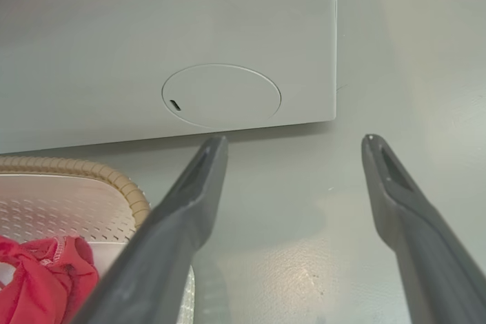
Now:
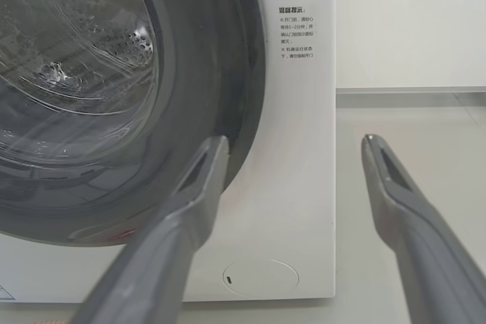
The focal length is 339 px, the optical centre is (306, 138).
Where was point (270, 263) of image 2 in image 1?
[232, 72]
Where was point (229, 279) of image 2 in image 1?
[175, 104]
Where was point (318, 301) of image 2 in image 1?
[311, 127]
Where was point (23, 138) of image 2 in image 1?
out of view
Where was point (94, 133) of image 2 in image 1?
out of view
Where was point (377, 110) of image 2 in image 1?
out of view
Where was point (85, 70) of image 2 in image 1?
out of view
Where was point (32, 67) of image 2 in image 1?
out of view
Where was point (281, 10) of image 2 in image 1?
out of view
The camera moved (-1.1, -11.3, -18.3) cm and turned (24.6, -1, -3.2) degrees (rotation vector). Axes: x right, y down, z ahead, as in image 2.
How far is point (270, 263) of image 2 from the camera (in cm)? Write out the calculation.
In image 1: (232, 72)
Lens distortion: small
Corrected for the turn = (232, 72) rotated by (-24.6, 1, 3.2) degrees = (237, 216)
Disparity in y = 216 - 263 = -47 px
Pixels from centre = 216 - 138 = 78 px
Depth = (focal length * move down - pixels from centre * move ahead) / disparity = (339 * (-11.3) - 78 * (-18.3)) / (-47) = (-3830.7 - (-1427.4)) / (-47) = -2403.3 / (-47) = 51.1 cm
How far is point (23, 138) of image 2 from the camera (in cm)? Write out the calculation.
In image 1: out of view, so can't triangulate
Depth by eye: about 38.5 cm
